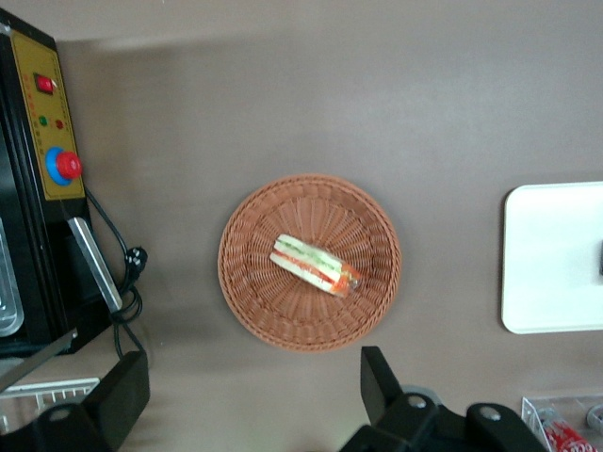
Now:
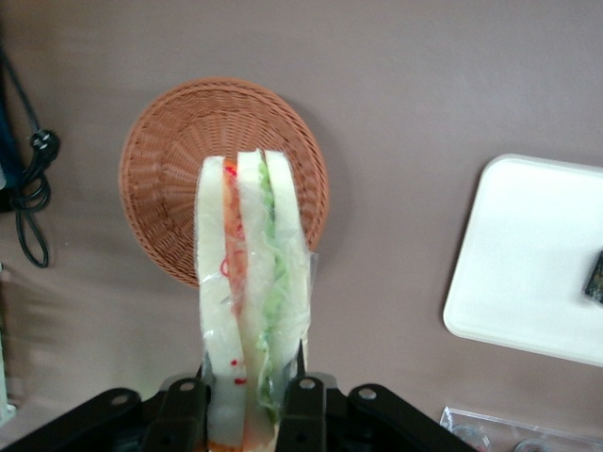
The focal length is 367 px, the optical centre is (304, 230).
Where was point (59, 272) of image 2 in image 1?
[157, 371]
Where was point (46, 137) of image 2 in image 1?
[137, 253]
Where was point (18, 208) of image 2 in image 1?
[117, 321]
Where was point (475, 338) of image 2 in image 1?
[531, 332]
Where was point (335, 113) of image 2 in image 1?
[383, 181]
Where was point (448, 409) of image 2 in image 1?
[525, 398]
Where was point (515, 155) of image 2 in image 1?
[527, 185]
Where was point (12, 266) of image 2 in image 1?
hidden
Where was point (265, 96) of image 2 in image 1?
[334, 182]
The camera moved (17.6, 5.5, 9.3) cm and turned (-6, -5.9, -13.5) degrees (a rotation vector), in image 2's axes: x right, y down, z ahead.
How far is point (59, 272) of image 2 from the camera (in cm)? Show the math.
Same point in image 1: (157, 371)
Lens distortion: small
Corrected for the turn = (157, 371) rotated by (6, 5.9, 13.5) degrees = (180, 293)
Parallax in x = 180 − 59 = 121 px
Pixels from centre = 180 − 304 = -124 px
Depth = (focal length × move right − pixels from centre × move ahead) ÷ parallax = (367 × 17.6 − (-124) × 9.3) ÷ 121 = (6459.2 − (-1153.2)) ÷ 121 = 7612.4 ÷ 121 = 62.9 cm
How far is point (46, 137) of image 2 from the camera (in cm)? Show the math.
Same point in image 1: (137, 253)
Lens distortion: small
Corrected for the turn = (137, 253) rotated by (6, 5.9, 13.5) degrees = (184, 181)
Parallax in x = 184 − 46 = 138 px
Pixels from centre = 184 − 304 = -120 px
Depth = (focal length × move right − pixels from centre × move ahead) ÷ parallax = (367 × 17.6 − (-120) × 9.3) ÷ 138 = (6459.2 − (-1116)) ÷ 138 = 7575.2 ÷ 138 = 54.9 cm
